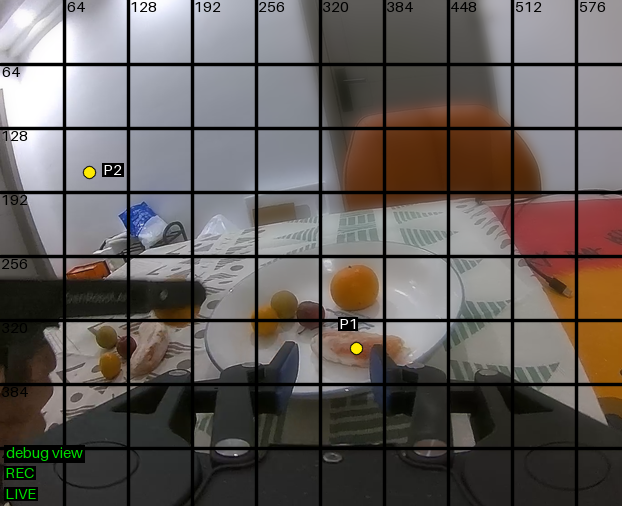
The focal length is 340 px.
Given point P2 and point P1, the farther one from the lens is point P2.
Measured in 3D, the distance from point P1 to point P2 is 249.1 cm.
